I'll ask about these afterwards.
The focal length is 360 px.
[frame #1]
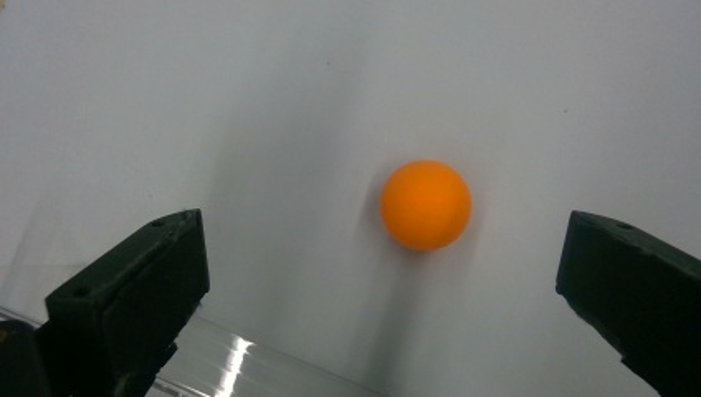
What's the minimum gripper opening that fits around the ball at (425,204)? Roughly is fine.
4 cm
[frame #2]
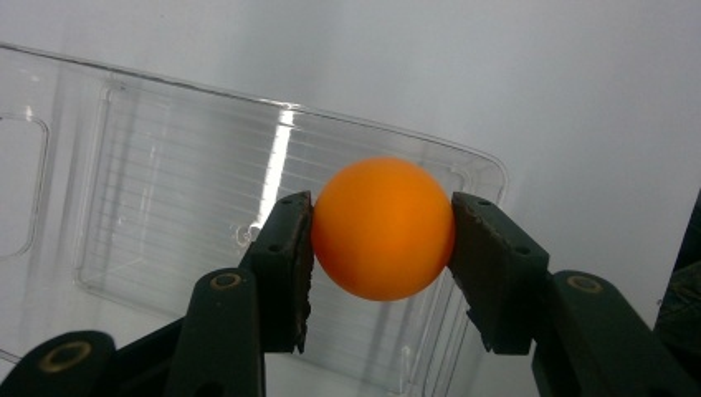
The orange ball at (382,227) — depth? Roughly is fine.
8 cm
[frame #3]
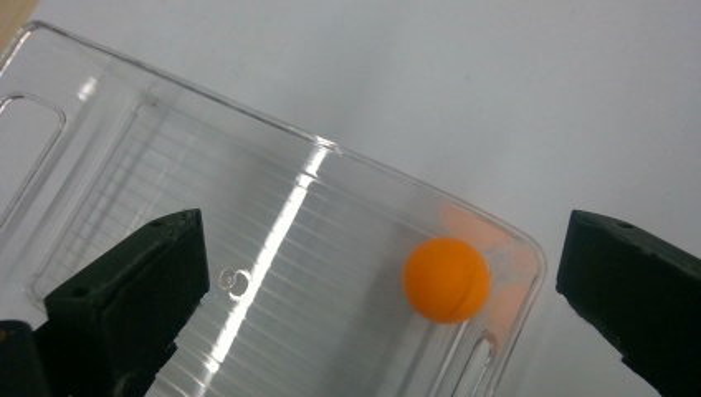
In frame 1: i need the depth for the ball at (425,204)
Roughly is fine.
15 cm
